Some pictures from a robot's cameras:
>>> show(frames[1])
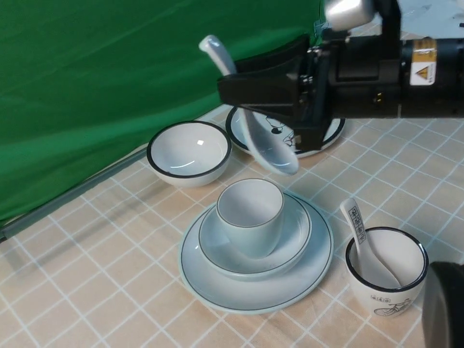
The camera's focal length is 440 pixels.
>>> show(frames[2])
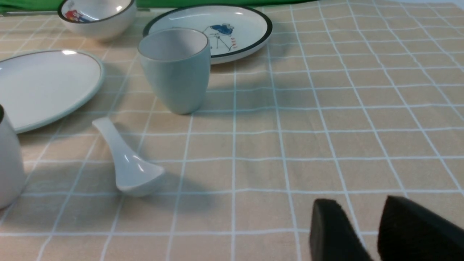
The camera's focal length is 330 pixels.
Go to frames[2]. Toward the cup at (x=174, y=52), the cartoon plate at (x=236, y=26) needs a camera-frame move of 6.8cm to the left, 8.0cm down and 15.3cm back.
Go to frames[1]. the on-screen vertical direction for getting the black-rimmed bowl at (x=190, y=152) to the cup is down
